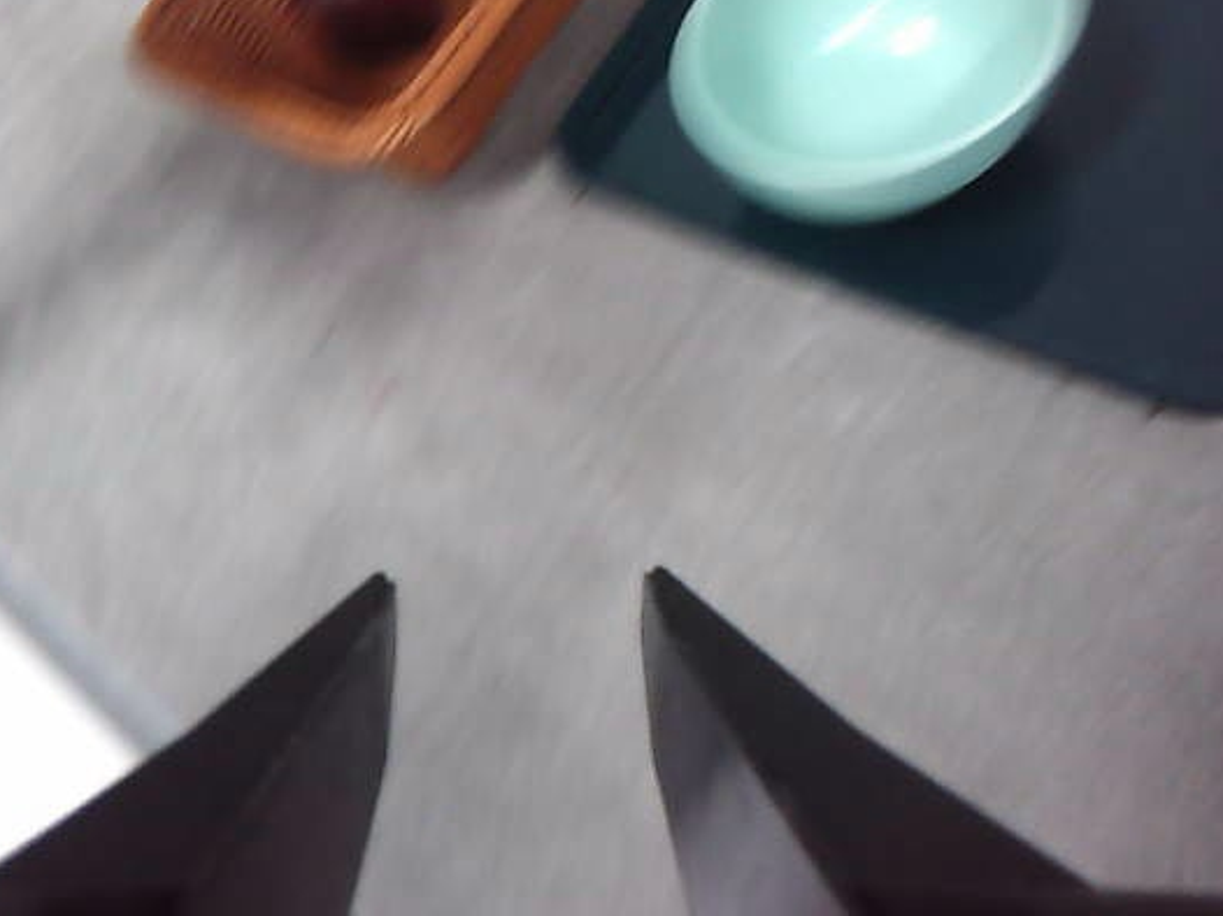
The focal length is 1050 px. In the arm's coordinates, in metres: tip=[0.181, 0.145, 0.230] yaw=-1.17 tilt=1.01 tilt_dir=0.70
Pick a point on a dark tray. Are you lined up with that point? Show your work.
Dark tray: pixel (1086, 254)
Where the gripper would land, going straight down: (837, 855)
Offset right in the image ≈ 0.104 m
Offset up in the image ≈ 0.166 m
Image right, in the arm's axes = (cos(yaw), sin(yaw)) = (cos(-1.17), sin(-1.17)) = (0.390, -0.921)
Image up, in the arm's axes = (-sin(yaw), cos(yaw)) = (0.921, 0.390)
Move = offset right · image right + offset up · image up = 0.104 · (0.390, -0.921) + 0.166 · (0.921, 0.390) = (0.193, -0.031) m
New position = tip + move = (0.181, 0.145) + (0.193, -0.031) = (0.374, 0.114) m
Length of the move = √(0.193² + (-0.031)²) = 0.195 m
Lined up (within 0.02 m)? 0.195 ≥ 0.02, so no
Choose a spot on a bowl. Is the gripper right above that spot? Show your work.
Bowl: pixel (880, 45)
Where the gripper would land, going straight down: (837, 855)
Offset right in the image ≈ 0.061 m
Offset up in the image ≈ 0.267 m
Image right, in the arm's axes = (cos(yaw), sin(yaw)) = (cos(-1.17), sin(-1.17)) = (0.390, -0.921)
Image up, in the arm's axes = (-sin(yaw), cos(yaw)) = (0.921, 0.390)
Move = offset right · image right + offset up · image up = 0.061 · (0.390, -0.921) + 0.267 · (0.921, 0.390) = (0.270, 0.048) m
New position = tip + move = (0.181, 0.145) + (0.270, 0.048) = (0.451, 0.193) m
Length of the move = √(0.270² + 0.048²) = 0.274 m
Lined up (within 0.02 m)? 0.274 ≥ 0.02, so no
